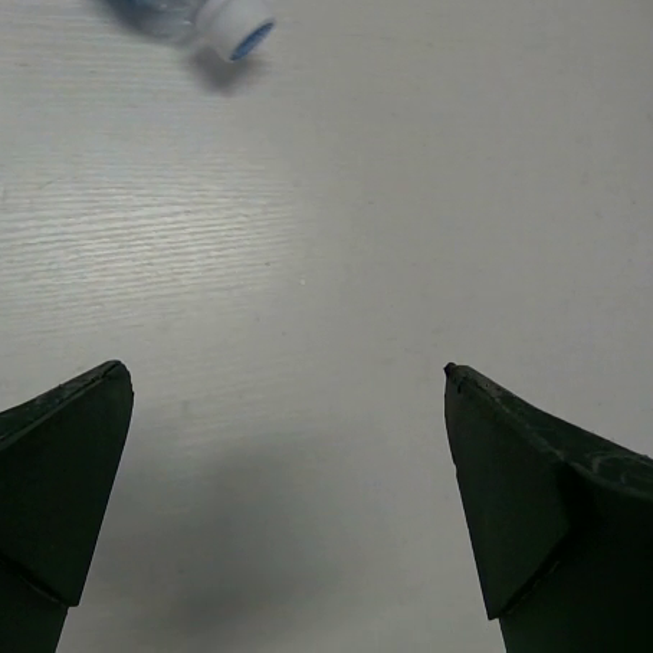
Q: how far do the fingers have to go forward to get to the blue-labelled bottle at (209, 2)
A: In the gripper's forward direction, the gap from the tips to the blue-labelled bottle at (209, 2) measures 16.7 centimeters.
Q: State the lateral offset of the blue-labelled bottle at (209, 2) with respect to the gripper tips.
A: The arm's lateral step to align the jaws with the blue-labelled bottle at (209, 2) is 3.6 centimeters left.
